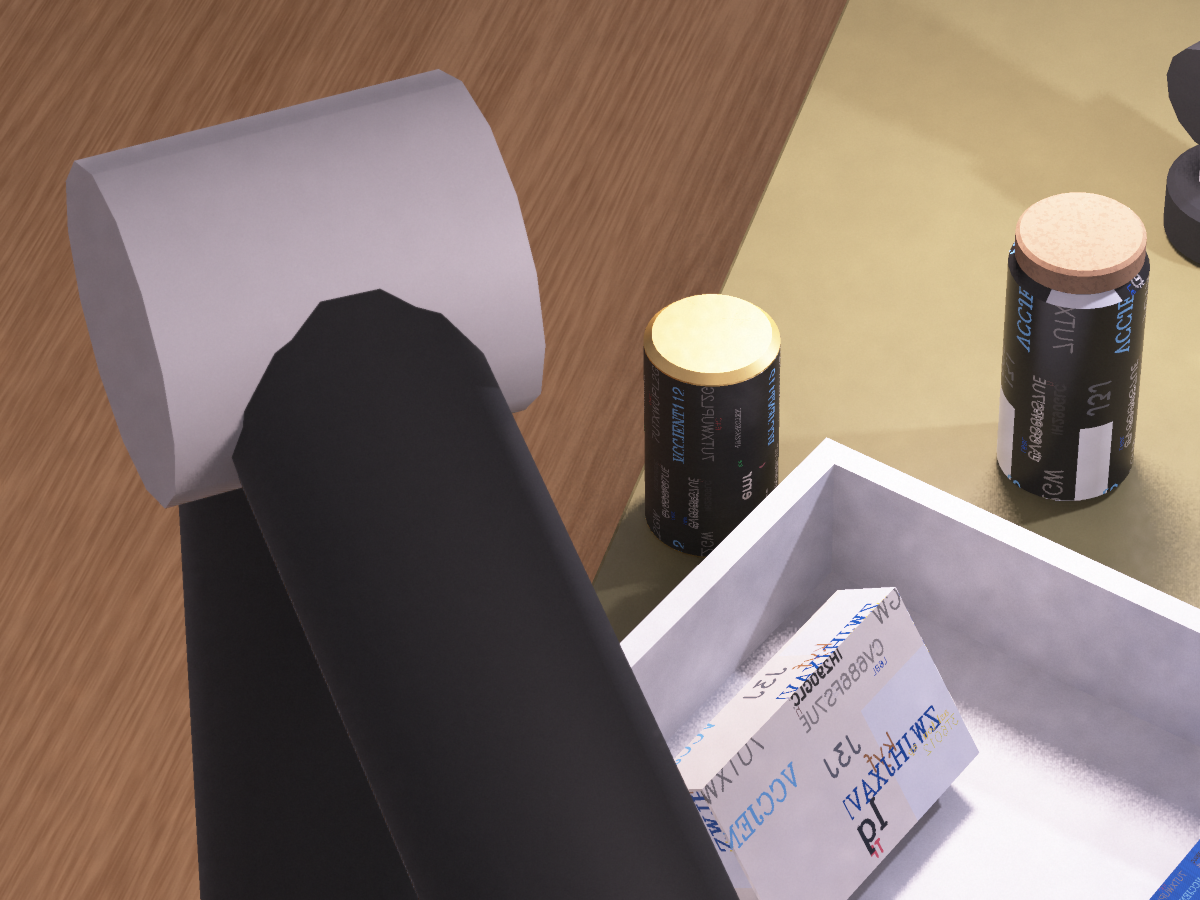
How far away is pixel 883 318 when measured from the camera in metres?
2.407

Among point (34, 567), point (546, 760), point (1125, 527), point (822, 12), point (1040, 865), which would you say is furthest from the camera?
point (822, 12)

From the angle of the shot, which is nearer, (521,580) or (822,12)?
(521,580)

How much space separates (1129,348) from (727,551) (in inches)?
9.08

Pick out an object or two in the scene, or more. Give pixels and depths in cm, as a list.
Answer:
- box (827, 753): 207.5 cm

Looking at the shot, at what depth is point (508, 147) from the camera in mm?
3687

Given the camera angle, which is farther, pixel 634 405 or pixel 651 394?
pixel 634 405

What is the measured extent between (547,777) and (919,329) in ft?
4.119

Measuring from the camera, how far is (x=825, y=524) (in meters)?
2.234

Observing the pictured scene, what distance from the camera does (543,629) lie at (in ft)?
3.911

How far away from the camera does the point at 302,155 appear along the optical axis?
1.256 metres

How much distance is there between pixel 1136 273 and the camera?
2215 millimetres

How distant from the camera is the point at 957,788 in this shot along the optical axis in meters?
2.154

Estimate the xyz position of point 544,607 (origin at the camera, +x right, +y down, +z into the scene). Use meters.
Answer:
(-0.014, 0.041, 1.198)

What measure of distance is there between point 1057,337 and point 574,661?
3.490 ft

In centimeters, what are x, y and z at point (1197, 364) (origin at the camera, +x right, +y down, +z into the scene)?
(30.8, -4.4, 237.7)

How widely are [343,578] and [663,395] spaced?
1006 millimetres

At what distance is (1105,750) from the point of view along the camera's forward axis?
2170 mm
